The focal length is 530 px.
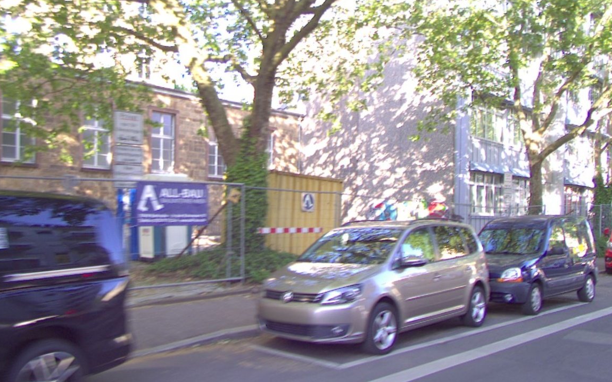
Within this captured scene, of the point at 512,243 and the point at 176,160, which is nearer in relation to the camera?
the point at 512,243

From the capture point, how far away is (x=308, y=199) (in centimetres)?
1593

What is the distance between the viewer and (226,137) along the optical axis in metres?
11.6

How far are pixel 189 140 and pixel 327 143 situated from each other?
9.01m

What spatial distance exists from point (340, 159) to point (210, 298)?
2323 centimetres

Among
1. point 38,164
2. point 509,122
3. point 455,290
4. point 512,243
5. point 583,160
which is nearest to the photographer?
point 455,290

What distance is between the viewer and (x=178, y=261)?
447 inches

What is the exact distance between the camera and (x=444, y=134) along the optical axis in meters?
27.4

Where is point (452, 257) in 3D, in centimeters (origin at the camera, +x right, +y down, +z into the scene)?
(211, 95, 801)

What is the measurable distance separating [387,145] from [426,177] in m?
2.93

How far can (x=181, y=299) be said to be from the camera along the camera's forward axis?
29.1 feet

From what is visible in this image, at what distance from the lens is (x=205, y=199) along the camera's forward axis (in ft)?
32.0

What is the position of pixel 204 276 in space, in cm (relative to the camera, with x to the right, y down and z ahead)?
(-205, 166, 1047)

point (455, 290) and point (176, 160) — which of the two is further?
point (176, 160)

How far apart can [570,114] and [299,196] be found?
27538mm

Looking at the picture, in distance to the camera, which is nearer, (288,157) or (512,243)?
(512,243)

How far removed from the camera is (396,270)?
6.78 metres

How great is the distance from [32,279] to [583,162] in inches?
1596

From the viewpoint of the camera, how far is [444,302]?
298 inches

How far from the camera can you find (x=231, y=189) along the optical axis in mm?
10241

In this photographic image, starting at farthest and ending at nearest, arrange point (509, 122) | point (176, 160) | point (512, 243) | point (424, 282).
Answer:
point (509, 122) → point (176, 160) → point (512, 243) → point (424, 282)

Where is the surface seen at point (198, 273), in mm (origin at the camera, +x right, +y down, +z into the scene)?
(-2193, 1601, 10493)

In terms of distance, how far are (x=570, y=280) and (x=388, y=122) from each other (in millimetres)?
19862
